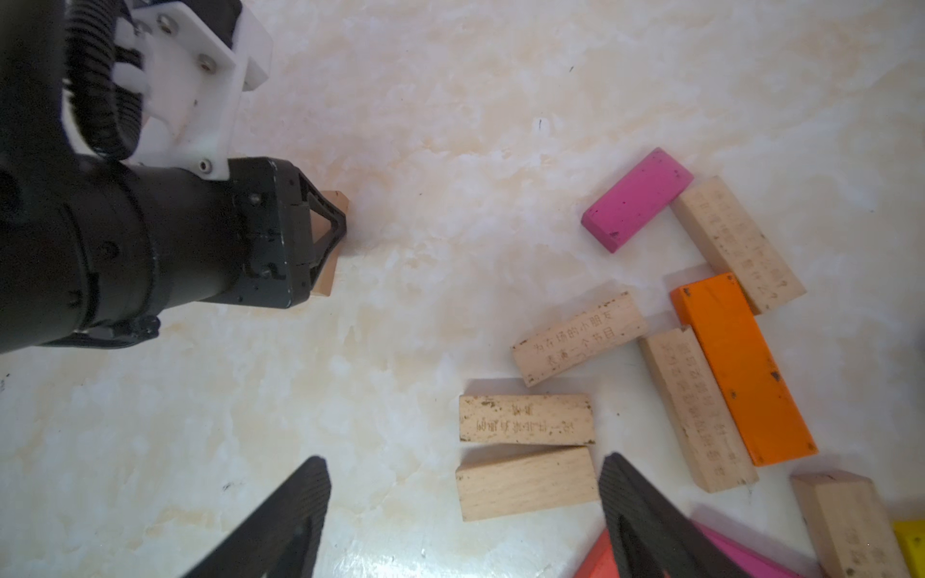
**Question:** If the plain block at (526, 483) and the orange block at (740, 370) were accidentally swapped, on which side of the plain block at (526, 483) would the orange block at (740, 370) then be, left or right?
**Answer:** left

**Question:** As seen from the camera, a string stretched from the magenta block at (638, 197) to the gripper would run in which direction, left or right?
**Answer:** left

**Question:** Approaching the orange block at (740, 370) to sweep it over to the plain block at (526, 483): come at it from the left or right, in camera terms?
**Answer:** right

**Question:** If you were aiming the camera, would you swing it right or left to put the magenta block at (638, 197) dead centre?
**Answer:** right

